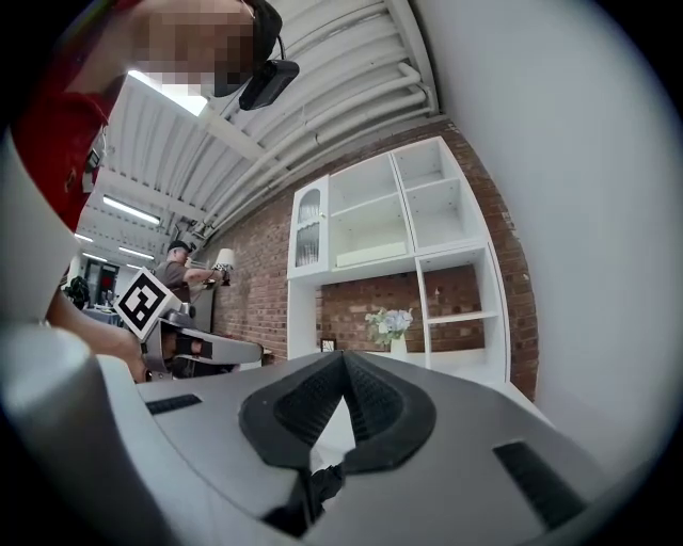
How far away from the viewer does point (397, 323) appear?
643 mm

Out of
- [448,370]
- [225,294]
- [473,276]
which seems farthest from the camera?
[225,294]

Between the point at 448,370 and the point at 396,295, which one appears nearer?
the point at 448,370

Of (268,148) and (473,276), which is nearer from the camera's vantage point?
(473,276)

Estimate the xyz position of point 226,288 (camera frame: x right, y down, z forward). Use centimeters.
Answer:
(-167.8, 25.0, 203.2)

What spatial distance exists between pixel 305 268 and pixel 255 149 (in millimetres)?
1773

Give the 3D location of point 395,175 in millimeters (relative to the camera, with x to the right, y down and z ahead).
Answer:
(269, -493, 738)

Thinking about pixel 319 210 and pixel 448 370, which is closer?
pixel 448 370

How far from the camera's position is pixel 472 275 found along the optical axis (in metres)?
0.721

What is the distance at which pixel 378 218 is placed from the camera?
0.895m

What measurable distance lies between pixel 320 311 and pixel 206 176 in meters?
2.699

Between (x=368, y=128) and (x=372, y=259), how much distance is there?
1288 millimetres

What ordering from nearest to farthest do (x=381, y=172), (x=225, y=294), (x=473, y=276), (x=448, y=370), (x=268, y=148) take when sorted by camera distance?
(x=448, y=370), (x=473, y=276), (x=381, y=172), (x=268, y=148), (x=225, y=294)

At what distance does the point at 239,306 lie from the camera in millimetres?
1745

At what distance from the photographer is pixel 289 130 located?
4.642ft

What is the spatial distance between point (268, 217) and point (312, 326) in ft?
4.912

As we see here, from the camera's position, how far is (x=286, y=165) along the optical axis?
1468 mm

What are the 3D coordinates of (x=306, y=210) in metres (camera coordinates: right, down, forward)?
(-0.230, -0.385, 0.976)

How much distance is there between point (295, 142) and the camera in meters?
1.294

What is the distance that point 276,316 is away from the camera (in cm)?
137.7

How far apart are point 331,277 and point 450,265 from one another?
2.042ft

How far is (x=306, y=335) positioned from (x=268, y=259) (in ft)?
3.322

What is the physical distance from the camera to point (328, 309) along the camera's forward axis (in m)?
1.118
